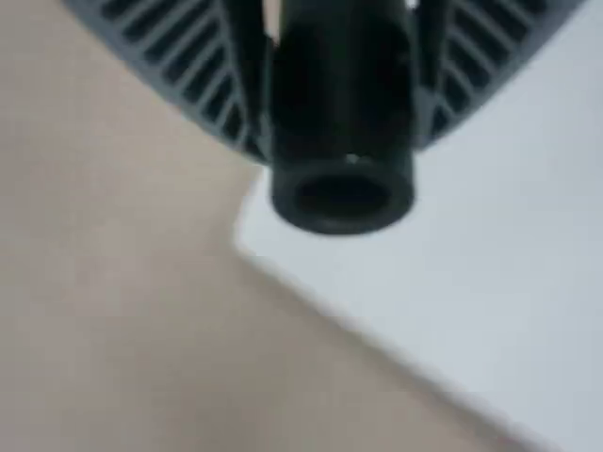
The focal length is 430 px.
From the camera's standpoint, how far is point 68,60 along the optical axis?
220mm

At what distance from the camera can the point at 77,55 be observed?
0.222m

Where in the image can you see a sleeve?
(344, 193)

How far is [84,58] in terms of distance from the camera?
8.78 inches

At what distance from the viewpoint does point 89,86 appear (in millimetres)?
224
